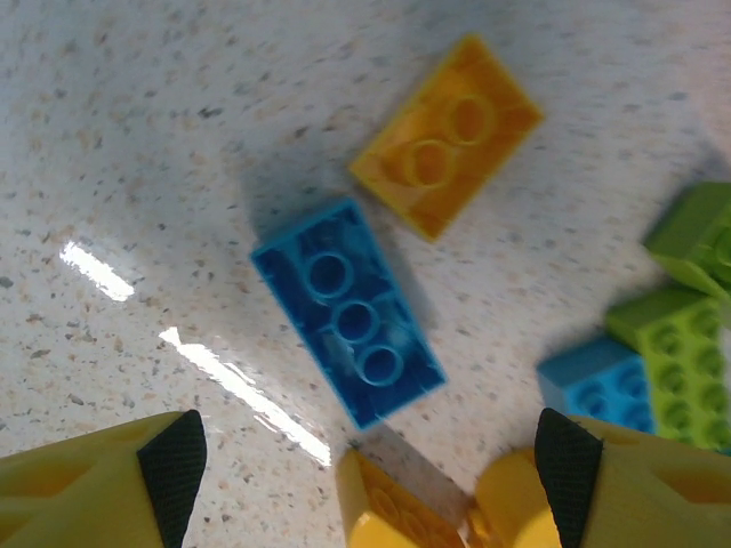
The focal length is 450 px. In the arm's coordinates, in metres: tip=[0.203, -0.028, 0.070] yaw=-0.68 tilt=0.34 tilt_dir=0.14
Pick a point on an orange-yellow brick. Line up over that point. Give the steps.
Orange-yellow brick: pixel (446, 135)
Spot straight below the gripper: (339, 356)
Gap right in the image ~ 0.029 m
Gap up in the image ~ 0.064 m
Image right, in the arm's axes = (cos(yaw), sin(yaw)) = (cos(-0.68), sin(-0.68)) = (0.778, -0.629)
Image up, in the arm's axes = (-sin(yaw), cos(yaw)) = (0.629, 0.778)
Move = gap right * image right + gap up * image up = 0.029 * (0.778, -0.629) + 0.064 * (0.629, 0.778) = (0.063, 0.032) m
Target = tip + move = (0.203, -0.028) + (0.063, 0.032) = (0.266, 0.004) m
Distance to move = sqrt(0.063**2 + 0.032**2) = 0.071 m
Lined up before the move (within 0.02 m)? 0.071 >= 0.02, so no
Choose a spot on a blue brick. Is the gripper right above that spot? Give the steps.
Blue brick: pixel (348, 311)
Spot straight below the gripper: (339, 356)
Gap right in the image ~ 0.003 m
Gap up in the image ~ 0.014 m
Image right, in the arm's axes = (cos(yaw), sin(yaw)) = (cos(-0.68), sin(-0.68)) = (0.778, -0.629)
Image up, in the arm's axes = (-sin(yaw), cos(yaw)) = (0.629, 0.778)
Move = gap right * image right + gap up * image up = 0.003 * (0.778, -0.629) + 0.014 * (0.629, 0.778) = (0.011, 0.009) m
Target = tip + move = (0.203, -0.028) + (0.011, 0.009) = (0.214, -0.019) m
Distance to move = sqrt(0.011**2 + 0.009**2) = 0.014 m
Lined up (within 0.02 m)? 0.014 < 0.02, so yes
